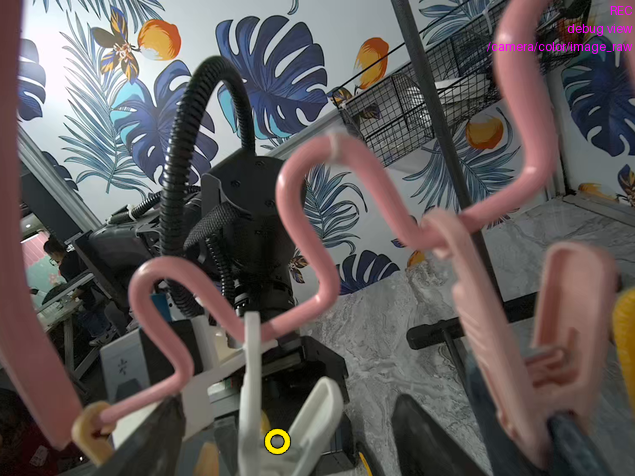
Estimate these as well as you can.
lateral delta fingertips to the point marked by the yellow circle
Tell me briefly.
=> From here, 0.4 cm to the left.
